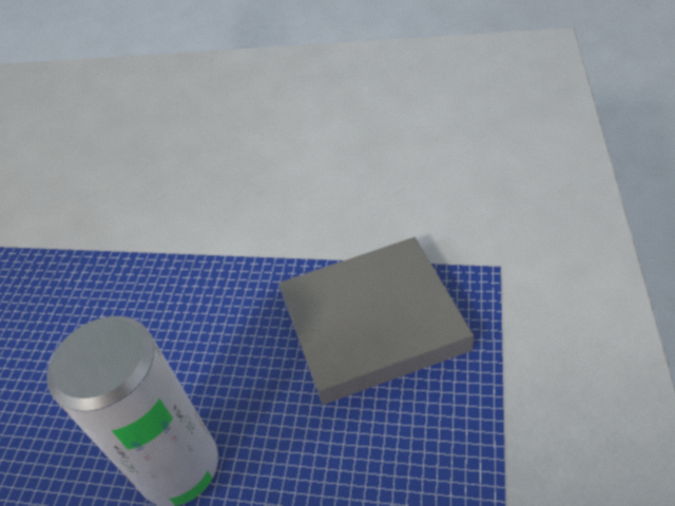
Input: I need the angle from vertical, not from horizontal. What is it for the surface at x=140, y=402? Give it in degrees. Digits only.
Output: 0
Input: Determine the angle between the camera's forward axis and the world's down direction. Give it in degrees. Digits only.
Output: 41
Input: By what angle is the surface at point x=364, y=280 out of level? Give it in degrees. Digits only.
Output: 0
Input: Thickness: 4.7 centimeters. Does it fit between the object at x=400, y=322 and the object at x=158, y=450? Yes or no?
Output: Yes.
